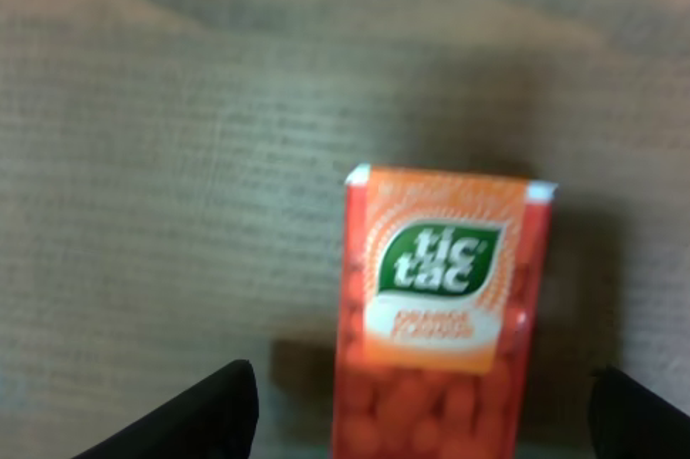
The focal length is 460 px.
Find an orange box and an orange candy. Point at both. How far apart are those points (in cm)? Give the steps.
Orange box: pixel (444, 229), depth ≈ 8.2 cm
Orange candy: pixel (359, 428), depth ≈ 8.7 cm
Offset in the image plane ≈ 4.1 cm
Depth offset = 8.7 - 8.2 = 0.5 cm
Straight-line distance = √(offset in the image plane² + depth offset²) = √(4.1² + 0.5²) = 4.1 cm
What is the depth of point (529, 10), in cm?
9.1
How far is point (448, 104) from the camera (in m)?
0.09
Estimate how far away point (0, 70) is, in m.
0.10
